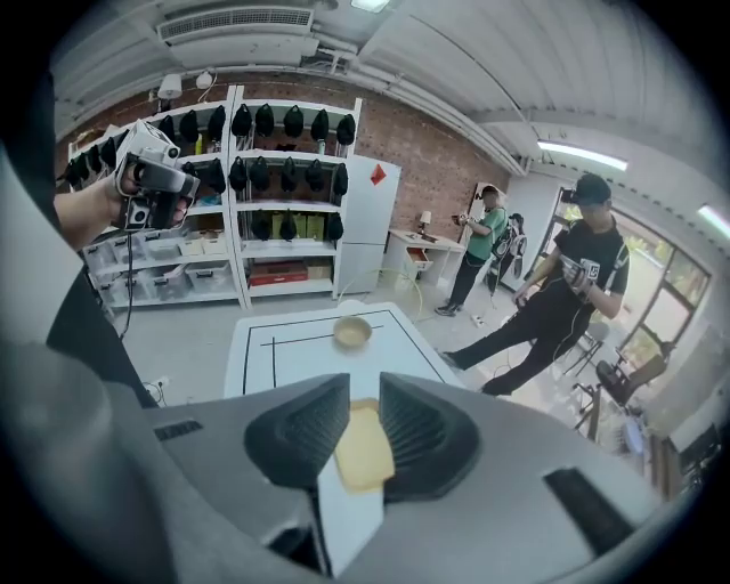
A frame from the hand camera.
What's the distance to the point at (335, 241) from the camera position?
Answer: approximately 1.644 metres
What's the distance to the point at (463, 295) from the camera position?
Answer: approximately 1.881 metres
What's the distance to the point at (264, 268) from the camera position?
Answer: approximately 1.743 metres
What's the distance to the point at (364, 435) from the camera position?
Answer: approximately 0.291 metres
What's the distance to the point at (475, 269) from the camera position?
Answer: approximately 1.734 metres
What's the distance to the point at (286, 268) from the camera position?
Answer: approximately 1.820 metres
